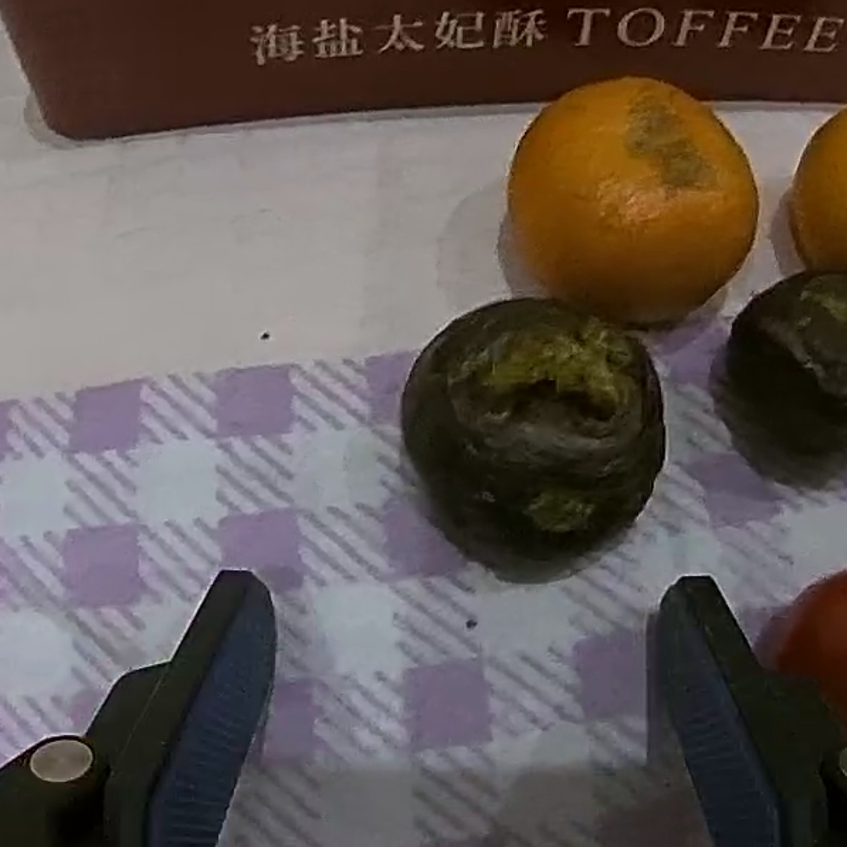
<question>For a 2 cm opening, is the dark wrinkled fruit at <531, 406> narrow enough?</question>
<answer>No</answer>
<question>Please tell me the depth of the dark wrinkled fruit at <531, 406> as seen from the camera. Reply in plain English.</question>
<answer>11.8 cm.</answer>
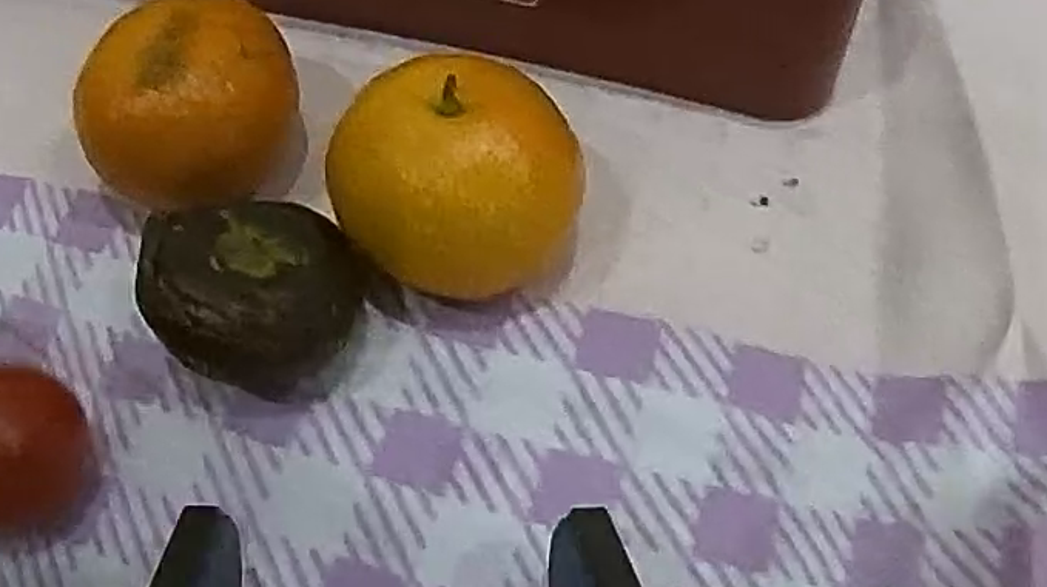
<question>For a 3 cm opening, is the orange at <454, 165> narrow enough?</question>
<answer>No</answer>
<question>Please tell me the depth of the orange at <454, 165> as seen from the camera. Reply in plain English.</question>
<answer>14.2 cm.</answer>
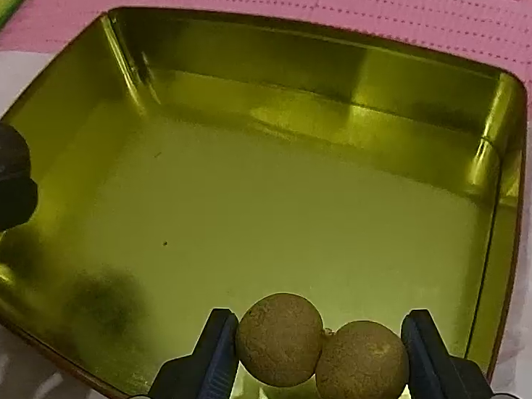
<question>For a 5.1 cm opening, is the small brown-green fruit at <279, 331> narrow enough?</question>
<answer>Yes</answer>
<question>Please tell me the depth of the small brown-green fruit at <279, 331> as seen from the camera. Reply in plain English.</question>
<answer>10.8 cm.</answer>
